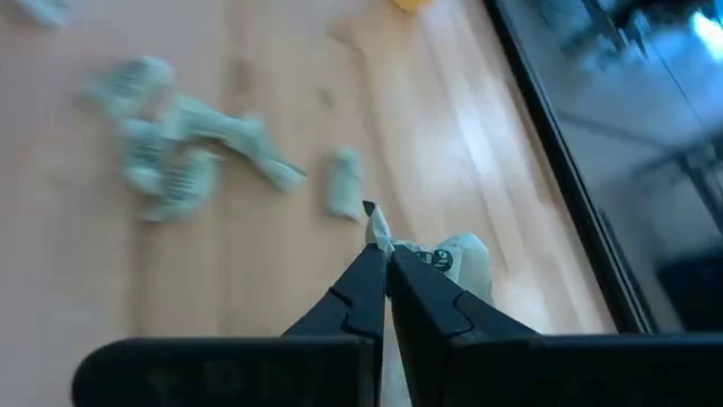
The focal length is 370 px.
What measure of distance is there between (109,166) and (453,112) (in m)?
0.298

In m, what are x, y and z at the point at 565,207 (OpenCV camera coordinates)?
(0.224, 0.007, 0.398)

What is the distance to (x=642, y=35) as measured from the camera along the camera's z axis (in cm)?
314.3

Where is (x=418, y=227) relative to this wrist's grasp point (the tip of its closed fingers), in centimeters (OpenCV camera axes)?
(3.5, 0.2, 17.5)

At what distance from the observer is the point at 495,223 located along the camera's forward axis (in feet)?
1.086

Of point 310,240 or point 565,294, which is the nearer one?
point 310,240

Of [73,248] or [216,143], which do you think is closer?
[73,248]

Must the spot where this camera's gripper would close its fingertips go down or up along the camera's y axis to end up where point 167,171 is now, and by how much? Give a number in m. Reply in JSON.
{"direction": "up", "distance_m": 0.035}

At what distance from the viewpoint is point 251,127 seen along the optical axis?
0.234 meters

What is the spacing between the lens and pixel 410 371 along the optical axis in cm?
8.5

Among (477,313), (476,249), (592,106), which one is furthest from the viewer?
(592,106)

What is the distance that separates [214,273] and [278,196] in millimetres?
63

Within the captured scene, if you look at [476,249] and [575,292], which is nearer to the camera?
[476,249]

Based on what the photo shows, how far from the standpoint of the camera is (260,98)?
264 millimetres

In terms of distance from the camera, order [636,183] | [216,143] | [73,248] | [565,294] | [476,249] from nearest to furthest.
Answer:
1. [476,249]
2. [73,248]
3. [216,143]
4. [565,294]
5. [636,183]

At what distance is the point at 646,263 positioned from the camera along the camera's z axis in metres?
2.100

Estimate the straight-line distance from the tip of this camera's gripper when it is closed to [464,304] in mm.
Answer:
40

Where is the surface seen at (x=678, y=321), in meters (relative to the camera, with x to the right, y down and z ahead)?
(1.683, 0.635, 1.920)

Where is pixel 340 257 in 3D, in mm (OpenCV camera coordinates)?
(-12, 37, 241)

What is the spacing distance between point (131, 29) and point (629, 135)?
10.918ft

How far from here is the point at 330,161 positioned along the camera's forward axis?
0.271 meters

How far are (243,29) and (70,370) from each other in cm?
24.4

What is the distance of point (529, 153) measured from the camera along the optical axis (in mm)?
409

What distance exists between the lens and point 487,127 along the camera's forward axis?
39.1 cm

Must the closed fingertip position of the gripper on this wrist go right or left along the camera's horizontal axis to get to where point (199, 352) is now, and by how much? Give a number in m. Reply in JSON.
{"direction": "left", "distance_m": 0.025}

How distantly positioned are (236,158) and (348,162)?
7.7 cm

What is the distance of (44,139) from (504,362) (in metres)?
0.235
